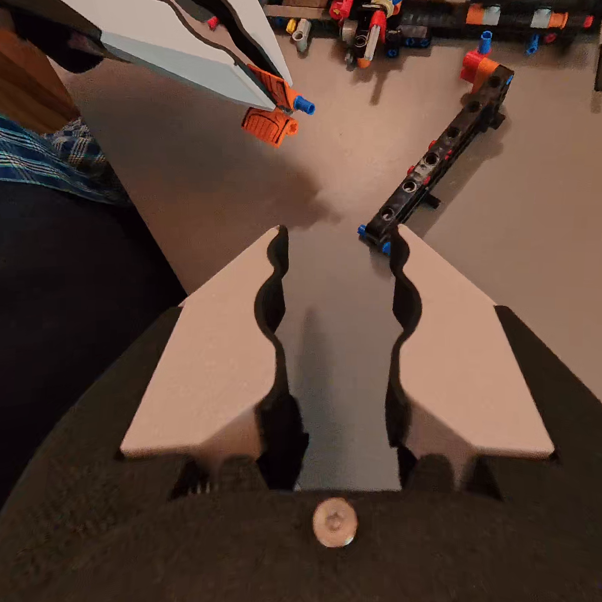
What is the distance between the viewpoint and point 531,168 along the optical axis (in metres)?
0.166

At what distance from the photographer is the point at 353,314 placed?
0.179 m

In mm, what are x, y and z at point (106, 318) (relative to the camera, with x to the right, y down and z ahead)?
(-87, 6, 185)

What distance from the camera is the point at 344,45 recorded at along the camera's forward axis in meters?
0.206

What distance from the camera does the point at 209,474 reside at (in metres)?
0.071

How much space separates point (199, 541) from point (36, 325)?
0.473ft

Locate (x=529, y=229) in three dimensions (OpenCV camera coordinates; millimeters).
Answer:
(109, -34, 163)

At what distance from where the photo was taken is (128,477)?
0.211ft

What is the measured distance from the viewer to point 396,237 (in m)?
0.119

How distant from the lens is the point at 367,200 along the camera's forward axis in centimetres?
18.6

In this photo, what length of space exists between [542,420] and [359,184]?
15.0 centimetres

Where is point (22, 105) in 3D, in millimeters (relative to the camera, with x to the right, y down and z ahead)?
(-454, -331, 645)

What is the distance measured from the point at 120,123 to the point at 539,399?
0.265 meters

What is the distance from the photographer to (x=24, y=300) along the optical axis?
0.539 feet

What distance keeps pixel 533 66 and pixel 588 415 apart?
0.195m

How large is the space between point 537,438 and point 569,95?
0.629 feet

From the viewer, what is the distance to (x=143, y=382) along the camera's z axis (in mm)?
78
